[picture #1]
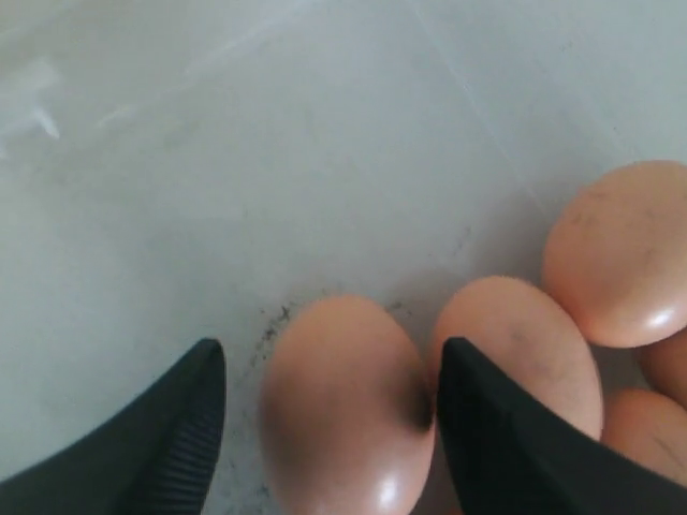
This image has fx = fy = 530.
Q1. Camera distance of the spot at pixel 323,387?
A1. approx. 0.116 m

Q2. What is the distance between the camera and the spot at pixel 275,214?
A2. approx. 0.161 m

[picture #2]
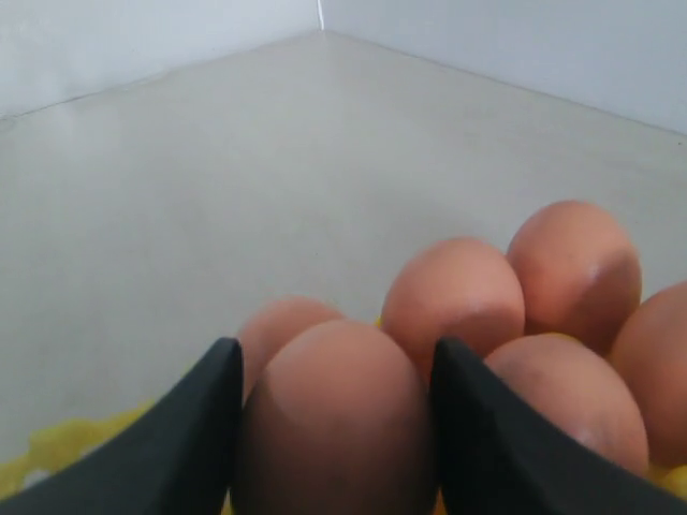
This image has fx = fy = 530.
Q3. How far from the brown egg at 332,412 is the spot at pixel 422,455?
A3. approx. 0.019 m

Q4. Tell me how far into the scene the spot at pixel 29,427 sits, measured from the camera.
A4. approx. 0.217 m

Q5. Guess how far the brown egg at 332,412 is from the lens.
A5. approx. 0.089 m

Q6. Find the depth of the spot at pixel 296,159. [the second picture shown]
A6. approx. 0.398 m

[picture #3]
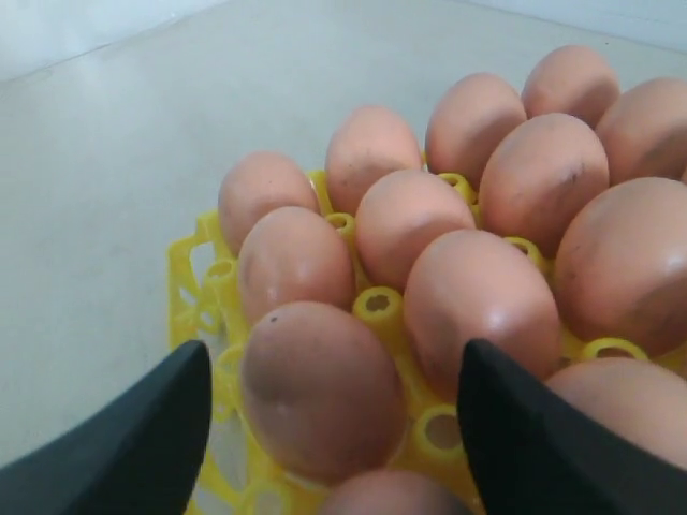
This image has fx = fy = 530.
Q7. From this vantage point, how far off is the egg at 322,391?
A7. approx. 0.124 m

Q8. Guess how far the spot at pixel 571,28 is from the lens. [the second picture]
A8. approx. 0.386 m

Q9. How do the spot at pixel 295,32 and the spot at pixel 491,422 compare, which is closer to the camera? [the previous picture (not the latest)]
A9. the spot at pixel 491,422

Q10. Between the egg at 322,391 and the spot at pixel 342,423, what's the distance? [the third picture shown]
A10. approx. 0.009 m

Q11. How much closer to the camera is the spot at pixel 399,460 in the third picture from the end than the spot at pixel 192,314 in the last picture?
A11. 0.108 m

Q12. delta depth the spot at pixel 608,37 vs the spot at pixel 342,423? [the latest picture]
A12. approx. 0.284 m

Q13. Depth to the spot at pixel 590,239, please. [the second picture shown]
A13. approx. 0.163 m

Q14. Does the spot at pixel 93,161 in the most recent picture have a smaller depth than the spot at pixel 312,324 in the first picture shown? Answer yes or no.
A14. no

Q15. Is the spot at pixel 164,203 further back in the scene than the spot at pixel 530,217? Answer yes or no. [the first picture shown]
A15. no

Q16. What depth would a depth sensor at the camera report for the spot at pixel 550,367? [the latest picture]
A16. approx. 0.137 m

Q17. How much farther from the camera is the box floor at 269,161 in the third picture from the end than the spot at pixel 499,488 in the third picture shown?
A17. 0.066 m

